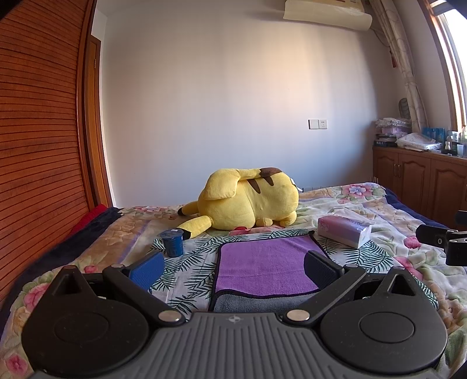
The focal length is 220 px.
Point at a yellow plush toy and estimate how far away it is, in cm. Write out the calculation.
Pixel: (248, 204)
Endpoints: (233, 168), (240, 226)
Size in pixels = √((240 - 233)² + (226 - 168)²) = 58 px
Real size ≈ 20.9 cm
Distance from the camera = focal length × real size / size in pixels = 220 × 20.9 / 58 = 79.3 cm
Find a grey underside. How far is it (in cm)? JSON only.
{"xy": [257, 303], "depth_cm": 35.3}
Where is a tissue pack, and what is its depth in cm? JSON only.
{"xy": [344, 230], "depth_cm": 54.9}
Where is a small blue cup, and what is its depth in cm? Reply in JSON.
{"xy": [173, 242], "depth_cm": 56.5}
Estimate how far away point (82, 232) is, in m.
0.657
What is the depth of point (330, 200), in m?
0.981
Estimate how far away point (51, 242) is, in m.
0.541
